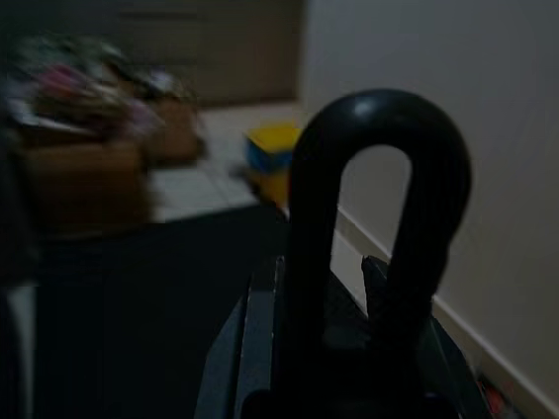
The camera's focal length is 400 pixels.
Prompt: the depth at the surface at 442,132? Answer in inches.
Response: Roughly 2.7 in

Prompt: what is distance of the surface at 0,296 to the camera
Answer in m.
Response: Roughly 0.918 m

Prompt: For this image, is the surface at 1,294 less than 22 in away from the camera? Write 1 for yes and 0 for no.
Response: 0

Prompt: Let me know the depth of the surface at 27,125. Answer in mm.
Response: Roughly 1165 mm

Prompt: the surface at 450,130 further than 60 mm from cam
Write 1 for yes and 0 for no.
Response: 1

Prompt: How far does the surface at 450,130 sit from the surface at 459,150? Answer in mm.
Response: Roughly 4 mm

